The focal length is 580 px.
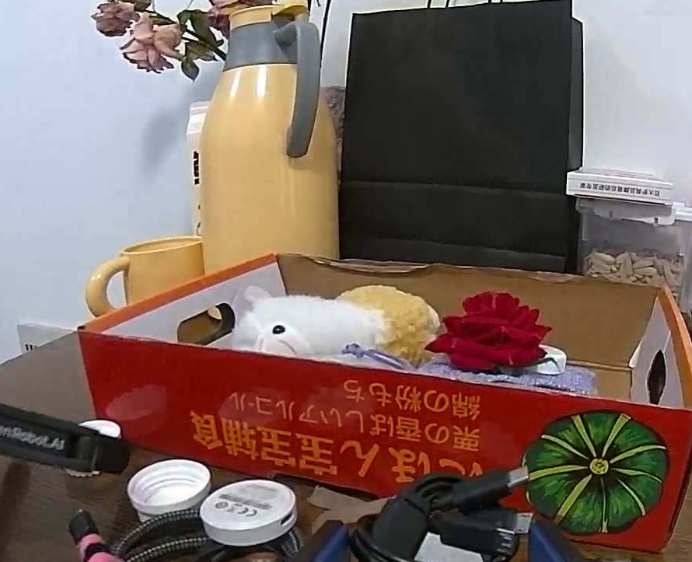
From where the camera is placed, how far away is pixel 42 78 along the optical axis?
1072mm

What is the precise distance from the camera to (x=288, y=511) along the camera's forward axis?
0.214m

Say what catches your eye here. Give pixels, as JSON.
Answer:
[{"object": "pink tie", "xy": [96, 559]}, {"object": "coiled black cable", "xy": [438, 535]}]

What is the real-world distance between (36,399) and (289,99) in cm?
33.8

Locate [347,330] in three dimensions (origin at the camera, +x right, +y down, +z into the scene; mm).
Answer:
(1, 27, 315)

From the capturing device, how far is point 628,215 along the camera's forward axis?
479 millimetres

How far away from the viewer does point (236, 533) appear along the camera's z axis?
20.4 centimetres

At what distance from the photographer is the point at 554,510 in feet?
0.701

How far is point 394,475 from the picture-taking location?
243mm

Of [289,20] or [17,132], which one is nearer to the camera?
[289,20]

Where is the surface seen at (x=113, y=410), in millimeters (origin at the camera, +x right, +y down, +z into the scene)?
(-141, 71, 321)

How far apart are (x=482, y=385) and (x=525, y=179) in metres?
0.382

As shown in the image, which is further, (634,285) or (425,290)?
(425,290)

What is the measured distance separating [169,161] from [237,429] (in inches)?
29.42

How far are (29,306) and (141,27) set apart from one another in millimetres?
876

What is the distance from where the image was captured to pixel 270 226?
0.538 m

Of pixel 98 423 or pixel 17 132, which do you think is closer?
pixel 98 423

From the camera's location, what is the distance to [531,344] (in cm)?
26.9
